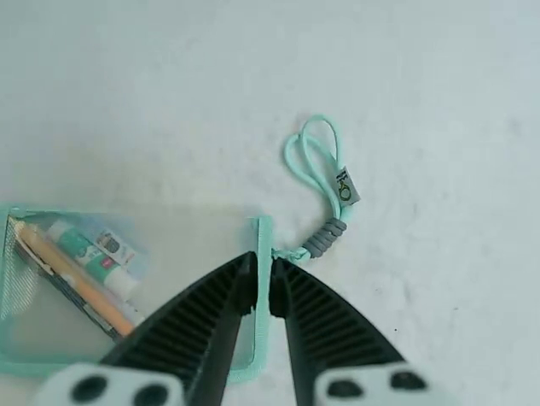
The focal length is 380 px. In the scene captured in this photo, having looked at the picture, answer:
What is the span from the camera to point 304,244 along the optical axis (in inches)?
12.02

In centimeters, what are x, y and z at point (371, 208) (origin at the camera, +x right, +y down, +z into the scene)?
(8.3, 0.5, 31.3)

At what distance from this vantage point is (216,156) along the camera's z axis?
0.326 metres

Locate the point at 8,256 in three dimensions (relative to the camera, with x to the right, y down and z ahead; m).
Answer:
(-0.214, 0.044, 0.322)

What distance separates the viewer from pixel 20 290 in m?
0.318

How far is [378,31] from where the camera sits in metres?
0.336

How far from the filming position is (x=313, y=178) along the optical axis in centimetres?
32.0

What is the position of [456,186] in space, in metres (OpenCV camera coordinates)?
(0.153, -0.013, 0.312)

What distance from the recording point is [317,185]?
31.7cm

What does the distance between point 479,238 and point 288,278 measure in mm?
248

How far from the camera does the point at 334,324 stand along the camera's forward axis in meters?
0.096

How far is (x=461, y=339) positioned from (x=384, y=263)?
0.081 m

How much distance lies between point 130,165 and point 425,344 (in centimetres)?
27.9

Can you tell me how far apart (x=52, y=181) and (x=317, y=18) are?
0.268 metres

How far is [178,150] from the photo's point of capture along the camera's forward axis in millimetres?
329

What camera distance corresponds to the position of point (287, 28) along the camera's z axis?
0.340 metres

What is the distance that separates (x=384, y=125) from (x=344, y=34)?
0.089 meters
